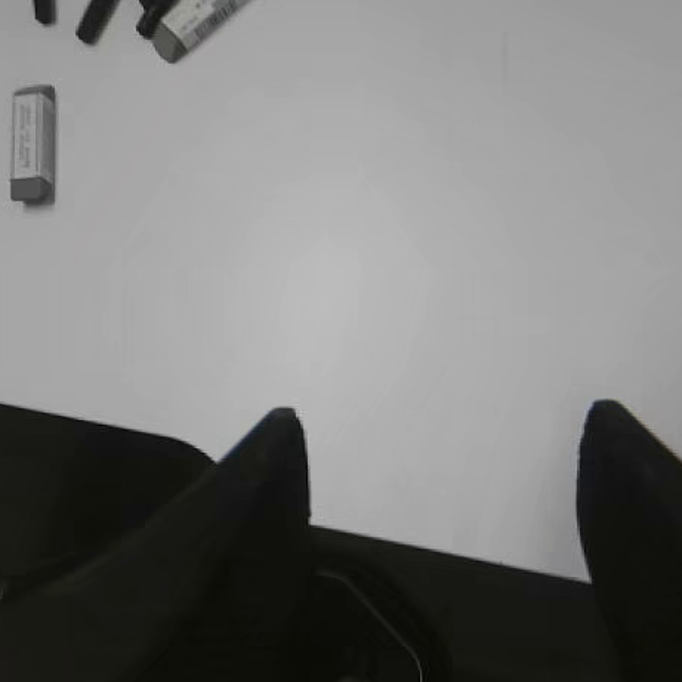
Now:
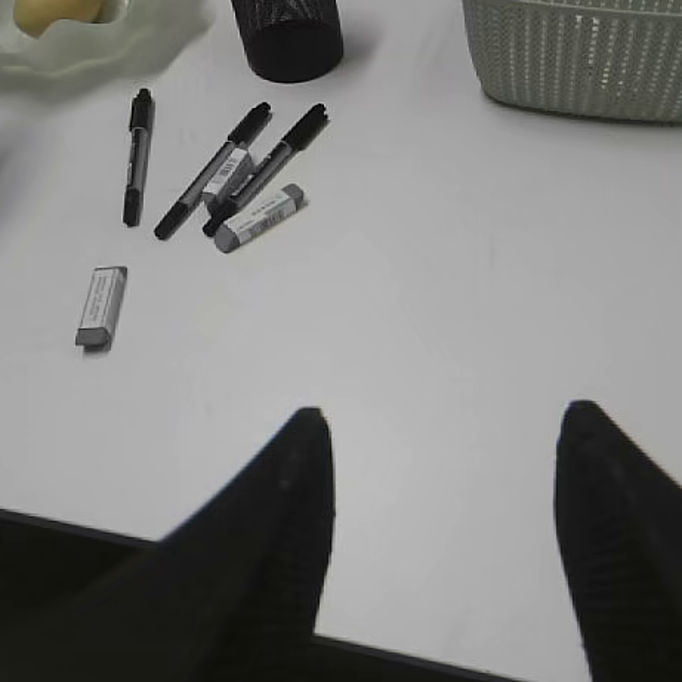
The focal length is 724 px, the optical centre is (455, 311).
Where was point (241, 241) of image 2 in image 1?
[187, 47]
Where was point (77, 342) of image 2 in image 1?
[13, 197]
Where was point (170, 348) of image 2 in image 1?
[124, 198]
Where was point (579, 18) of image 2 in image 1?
out of view
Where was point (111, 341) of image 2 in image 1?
[53, 189]
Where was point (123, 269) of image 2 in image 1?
[49, 91]
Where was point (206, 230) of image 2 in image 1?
[141, 29]
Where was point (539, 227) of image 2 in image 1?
[563, 16]
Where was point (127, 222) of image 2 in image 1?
[41, 19]
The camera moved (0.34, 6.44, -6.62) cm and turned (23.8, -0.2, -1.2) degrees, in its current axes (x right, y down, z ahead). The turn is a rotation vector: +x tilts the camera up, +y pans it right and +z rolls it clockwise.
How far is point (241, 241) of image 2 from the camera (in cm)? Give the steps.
Same point in image 1: (187, 47)
Lens distortion: small
Corrected for the turn = (187, 47) rotated by (-23.8, 0.2, 1.2) degrees = (208, 354)
Disparity in y = 354 - 241 = 113 px
Pixels from centre = 354 - 311 = 43 px
Depth = (focal length · move down - pixels from centre · move ahead) / disparity = (724 · 6.44 - 43 · (-6.62)) / 113 = (4662.56 - (-284.66)) / 113 = 4947.22 / 113 = 43.8 cm
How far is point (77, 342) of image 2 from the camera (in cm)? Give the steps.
Same point in image 1: (13, 197)
Lens distortion: small
Corrected for the turn = (13, 197) rotated by (-23.8, 0.2, 1.2) degrees = (7, 493)
Disparity in y = 493 - 342 = 151 px
Pixels from centre = 493 - 311 = 182 px
Depth = (focal length · move down - pixels from centre · move ahead) / disparity = (724 · 6.44 - 182 · (-6.62)) / 151 = (4662.56 - (-1204.84)) / 151 = 5867.4 / 151 = 38.9 cm
